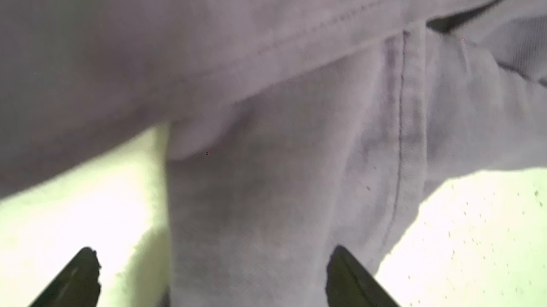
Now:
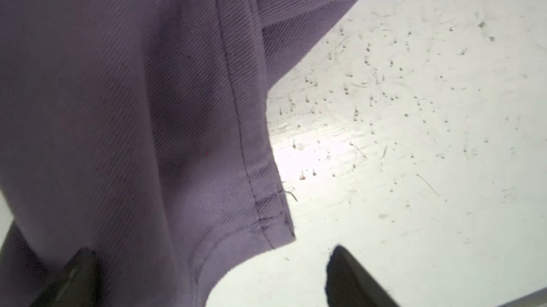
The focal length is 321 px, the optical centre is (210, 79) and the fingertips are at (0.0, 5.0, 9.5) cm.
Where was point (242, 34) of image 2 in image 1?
[414, 185]
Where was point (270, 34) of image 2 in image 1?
[427, 188]
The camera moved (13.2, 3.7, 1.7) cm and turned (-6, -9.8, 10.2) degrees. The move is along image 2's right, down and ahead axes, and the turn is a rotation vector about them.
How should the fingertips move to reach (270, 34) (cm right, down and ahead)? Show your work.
Same point in image 1: (427, 188)
Lens distortion: small
Without the rotation = (427, 188) rotated by (6, 9.8, -10.2) degrees = (527, 115)
Shift in x = 527 − 270 = 257 px
Pixels from centre = 527 − 210 = 317 px
Depth = (focal length × move right − pixels from centre × move ahead) ÷ shift = (321 × 13.2 − 317 × 1.7) ÷ 257 = (4237.2 − 538.9) ÷ 257 = 3698.3 ÷ 257 = 14.4 cm
Right of the camera = (x − centre x) × depth ÷ focal length = (270 − 210) × 14.4 ÷ 321 = 2.7 cm
Down from the camera = (y − centre y) × depth ÷ focal length = (34 − 79) × 14.4 ÷ 321 = -2.0 cm
Offset = (right, down, depth) − fingertips = (2.7, -2.0, 14.4) − (0.0, 5.0, 9.5) = (2.7, -7.0, 4.9) cm
Would the fingertips close on that exact spot? no
